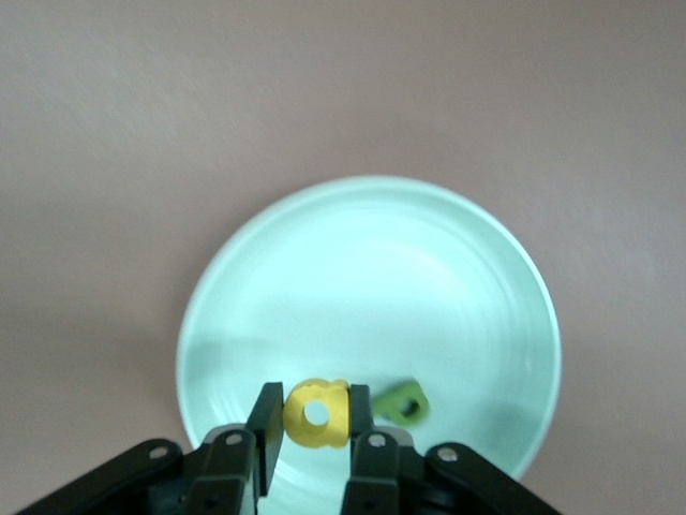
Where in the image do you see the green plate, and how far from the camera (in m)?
[374, 279], 0.228 m

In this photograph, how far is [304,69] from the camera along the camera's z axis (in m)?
0.220

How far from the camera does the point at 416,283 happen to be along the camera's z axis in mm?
230

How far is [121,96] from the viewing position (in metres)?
0.212

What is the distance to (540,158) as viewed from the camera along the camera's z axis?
238mm

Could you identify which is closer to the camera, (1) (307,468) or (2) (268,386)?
(2) (268,386)

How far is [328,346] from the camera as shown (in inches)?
9.02

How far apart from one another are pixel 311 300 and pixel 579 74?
200 millimetres

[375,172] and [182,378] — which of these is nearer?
[182,378]

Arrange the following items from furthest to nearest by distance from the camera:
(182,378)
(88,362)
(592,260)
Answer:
(592,260) > (88,362) > (182,378)

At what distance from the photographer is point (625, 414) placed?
0.259 meters

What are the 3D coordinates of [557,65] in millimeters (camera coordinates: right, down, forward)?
(121, -110, 234)

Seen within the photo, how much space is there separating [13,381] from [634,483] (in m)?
0.374

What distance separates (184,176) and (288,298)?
3.35 inches

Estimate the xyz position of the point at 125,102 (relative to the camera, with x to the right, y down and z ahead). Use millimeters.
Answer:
(-113, -81, 212)

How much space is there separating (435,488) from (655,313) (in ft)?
0.747

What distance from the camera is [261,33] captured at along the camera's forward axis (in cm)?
21.6

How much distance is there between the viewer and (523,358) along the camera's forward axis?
231 mm
